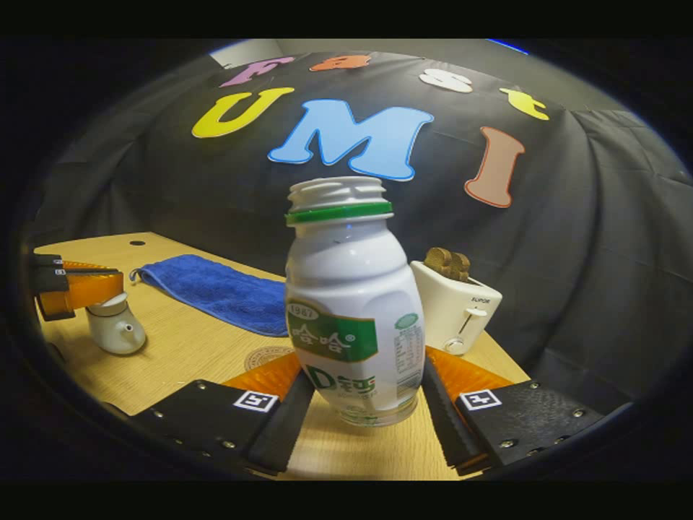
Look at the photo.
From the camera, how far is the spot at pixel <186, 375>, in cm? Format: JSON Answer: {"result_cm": 12.9}
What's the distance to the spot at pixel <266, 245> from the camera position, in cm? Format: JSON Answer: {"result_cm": 52.0}
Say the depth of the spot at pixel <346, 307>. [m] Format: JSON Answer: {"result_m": 0.072}
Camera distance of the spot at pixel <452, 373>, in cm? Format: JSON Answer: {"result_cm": 9.0}
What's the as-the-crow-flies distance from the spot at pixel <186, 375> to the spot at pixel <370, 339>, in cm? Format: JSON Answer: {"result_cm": 19.2}
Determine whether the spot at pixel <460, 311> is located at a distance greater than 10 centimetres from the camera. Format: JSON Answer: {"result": true}
